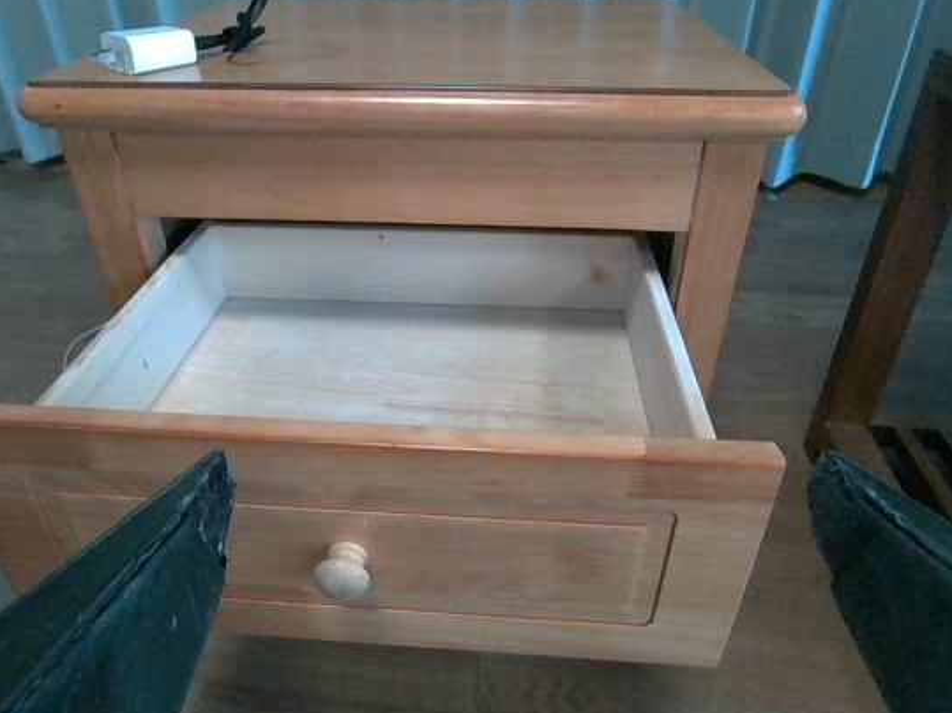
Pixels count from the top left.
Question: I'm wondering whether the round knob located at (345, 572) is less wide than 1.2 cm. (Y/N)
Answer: N

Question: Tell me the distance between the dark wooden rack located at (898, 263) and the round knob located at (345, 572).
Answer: 65.2 cm

